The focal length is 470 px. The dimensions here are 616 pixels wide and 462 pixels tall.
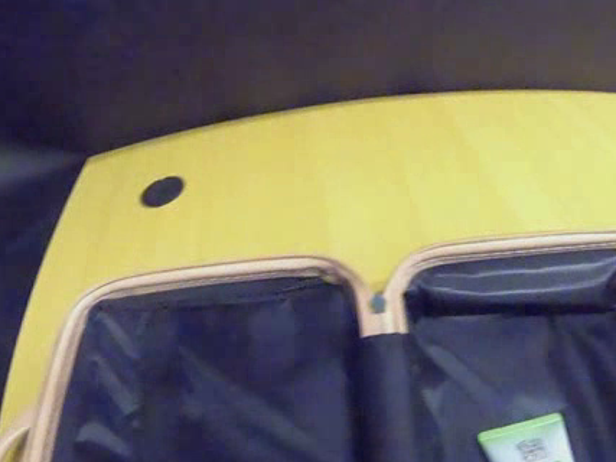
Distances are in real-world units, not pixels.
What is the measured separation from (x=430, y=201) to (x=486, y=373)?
0.741ft

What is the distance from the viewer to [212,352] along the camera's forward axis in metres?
0.315

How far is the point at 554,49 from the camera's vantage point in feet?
1.489

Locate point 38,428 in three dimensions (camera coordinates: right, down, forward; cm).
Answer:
(-18.8, 14.0, 24.8)

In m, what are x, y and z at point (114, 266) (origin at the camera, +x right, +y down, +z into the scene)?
(-0.203, 0.035, 0.457)

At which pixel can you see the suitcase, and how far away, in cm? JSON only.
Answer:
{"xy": [204, 286], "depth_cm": 33.2}

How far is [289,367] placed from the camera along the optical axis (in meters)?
0.292

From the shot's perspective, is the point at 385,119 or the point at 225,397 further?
the point at 385,119

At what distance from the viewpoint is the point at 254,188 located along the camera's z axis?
510mm

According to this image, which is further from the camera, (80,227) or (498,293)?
(80,227)

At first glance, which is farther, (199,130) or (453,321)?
(199,130)

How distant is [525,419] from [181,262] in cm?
34.6

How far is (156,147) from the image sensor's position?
0.615 metres

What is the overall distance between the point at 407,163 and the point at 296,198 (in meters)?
0.133

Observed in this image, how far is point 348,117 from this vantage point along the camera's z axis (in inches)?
22.81

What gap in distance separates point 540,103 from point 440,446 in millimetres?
520

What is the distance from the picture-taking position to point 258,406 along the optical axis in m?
0.279

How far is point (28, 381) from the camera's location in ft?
1.178
